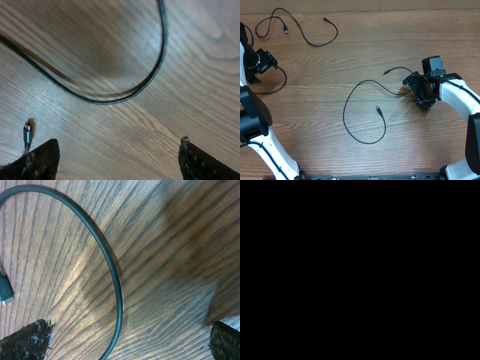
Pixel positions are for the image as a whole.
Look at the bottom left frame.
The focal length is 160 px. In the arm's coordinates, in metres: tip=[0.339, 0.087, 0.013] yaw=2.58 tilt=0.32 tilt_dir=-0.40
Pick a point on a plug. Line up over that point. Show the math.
Plug: pixel (1, 288)
Going straight down, the gripper lands at: (142, 304)
Error right in the picture ≈ -0.139 m
Error up in the picture ≈ -0.013 m, after correcting for the viewing angle (in raw pixels, the point is above the landing spot)
Picture right, in the arm's axes = (cos(yaw), sin(yaw)) = (cos(2.58), sin(2.58)) = (-0.846, 0.533)
Picture up, in the arm's axes = (-sin(yaw), cos(yaw)) = (-0.533, -0.846)
Move = error right * picture right + error up * picture up = -0.139 * (-0.846, 0.533) + (-0.013) * (-0.533, -0.846) = (0.125, -0.063) m
Goal = tip + move = (0.339, 0.087) + (0.125, -0.063) = (0.464, 0.024) m
Distance to move = sqrt(0.125^2 + (-0.063)^2) = 0.140 m
Lined up before the move (within 0.02 m)? 0.140 >= 0.02, so no
